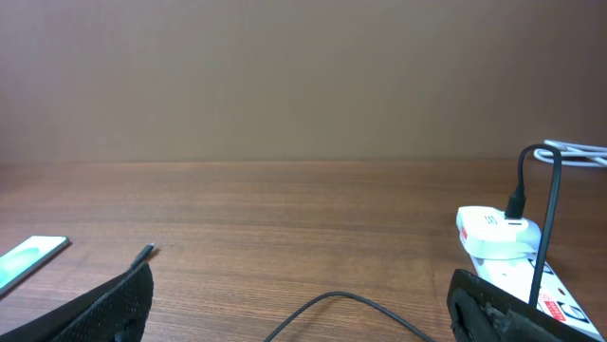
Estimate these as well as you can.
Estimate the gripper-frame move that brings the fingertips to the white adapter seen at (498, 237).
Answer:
19.5 centimetres right, 11.6 centimetres down, 17.7 centimetres forward
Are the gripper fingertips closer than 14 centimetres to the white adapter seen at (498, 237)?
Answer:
no
